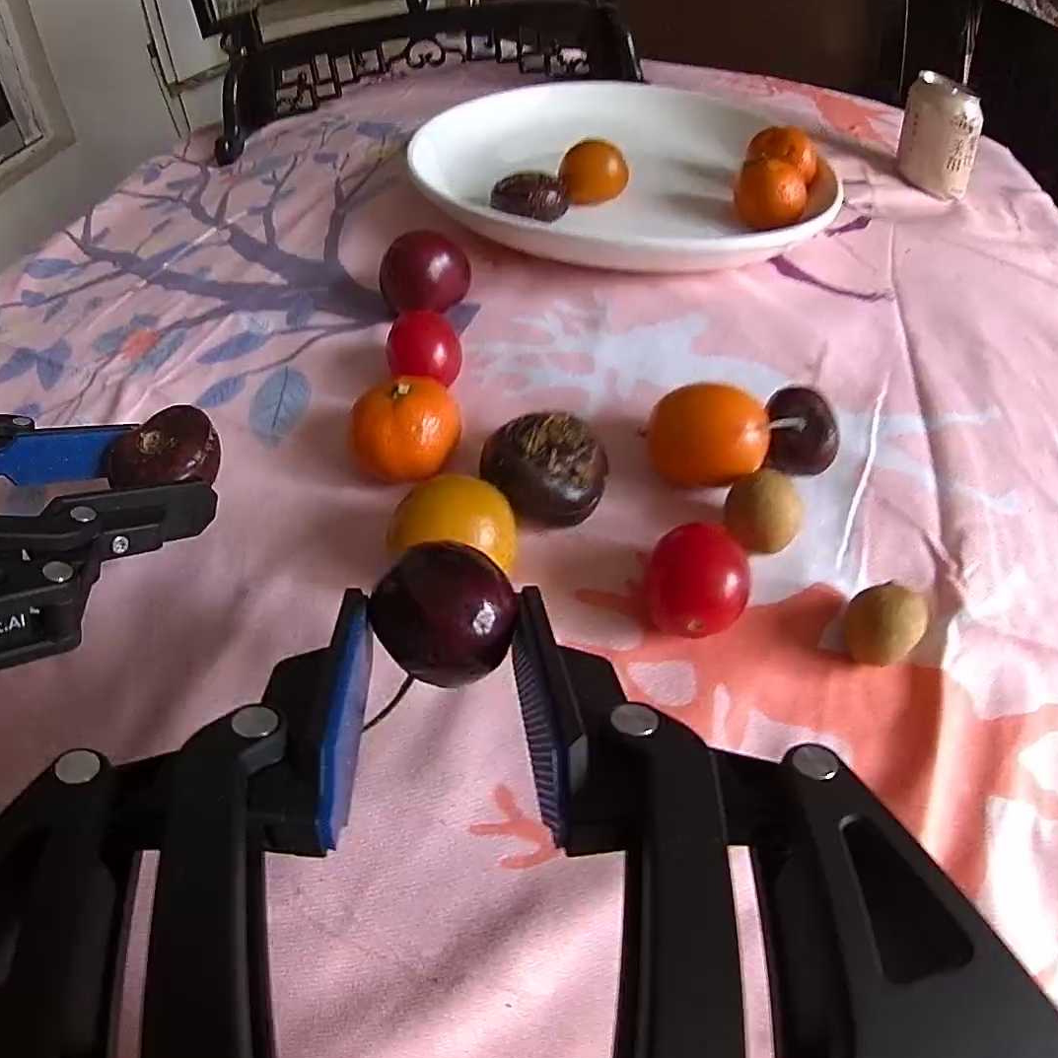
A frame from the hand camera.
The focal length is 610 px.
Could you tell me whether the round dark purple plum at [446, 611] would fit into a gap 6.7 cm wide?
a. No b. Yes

b.

